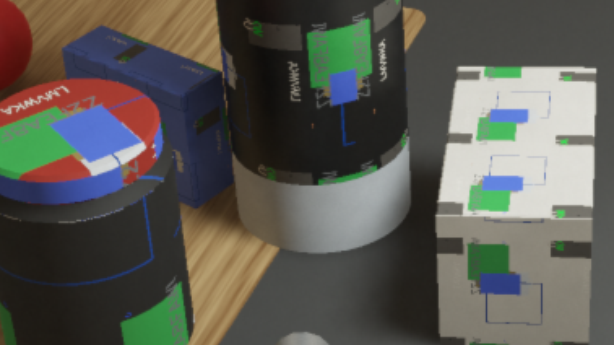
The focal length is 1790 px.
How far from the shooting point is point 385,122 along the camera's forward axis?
0.854 m

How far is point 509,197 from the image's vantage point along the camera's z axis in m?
0.779

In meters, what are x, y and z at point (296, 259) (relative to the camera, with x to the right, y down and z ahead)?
(-0.005, 0.043, 0.877)

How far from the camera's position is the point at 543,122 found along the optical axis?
32.55 inches

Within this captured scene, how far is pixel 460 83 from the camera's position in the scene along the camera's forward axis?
0.860 metres

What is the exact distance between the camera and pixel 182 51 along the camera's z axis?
1053 mm

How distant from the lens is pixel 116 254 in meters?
0.756

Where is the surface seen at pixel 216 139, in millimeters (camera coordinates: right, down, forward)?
(-46, -17, 910)

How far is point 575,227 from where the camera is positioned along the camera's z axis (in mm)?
766

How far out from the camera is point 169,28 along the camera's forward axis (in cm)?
107.8

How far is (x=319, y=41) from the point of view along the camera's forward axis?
2.665 feet
